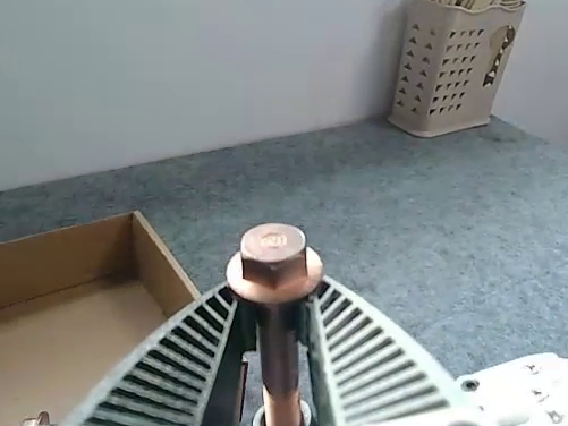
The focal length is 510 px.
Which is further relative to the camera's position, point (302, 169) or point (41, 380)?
point (302, 169)

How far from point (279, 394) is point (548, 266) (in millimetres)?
376

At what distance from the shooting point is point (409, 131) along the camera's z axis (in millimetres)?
641

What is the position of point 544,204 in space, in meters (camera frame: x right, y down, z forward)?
(0.268, -0.009, 0.525)

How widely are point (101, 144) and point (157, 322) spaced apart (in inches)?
8.72

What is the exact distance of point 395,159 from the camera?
57.2 centimetres

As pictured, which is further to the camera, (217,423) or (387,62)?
(387,62)

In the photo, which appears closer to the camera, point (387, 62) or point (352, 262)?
point (352, 262)

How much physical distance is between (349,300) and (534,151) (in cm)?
61.1

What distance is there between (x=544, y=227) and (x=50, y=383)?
1.430 feet

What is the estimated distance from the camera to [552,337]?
1.188 ft

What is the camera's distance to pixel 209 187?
47.5 cm

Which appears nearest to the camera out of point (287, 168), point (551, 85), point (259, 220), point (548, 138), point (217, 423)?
point (217, 423)

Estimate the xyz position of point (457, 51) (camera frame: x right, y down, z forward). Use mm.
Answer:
(199, -186, 586)

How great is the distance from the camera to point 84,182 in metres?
0.46

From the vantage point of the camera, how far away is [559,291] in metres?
0.41

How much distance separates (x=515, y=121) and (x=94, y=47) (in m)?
0.69

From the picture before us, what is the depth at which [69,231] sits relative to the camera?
328 millimetres

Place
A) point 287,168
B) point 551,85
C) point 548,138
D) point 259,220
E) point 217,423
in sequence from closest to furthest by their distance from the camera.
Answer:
point 217,423 → point 259,220 → point 287,168 → point 551,85 → point 548,138

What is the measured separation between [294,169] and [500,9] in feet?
1.05

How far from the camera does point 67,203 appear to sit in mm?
427

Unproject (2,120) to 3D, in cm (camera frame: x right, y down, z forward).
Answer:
(-23.0, -7.6, 42.3)

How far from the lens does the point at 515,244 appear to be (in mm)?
458
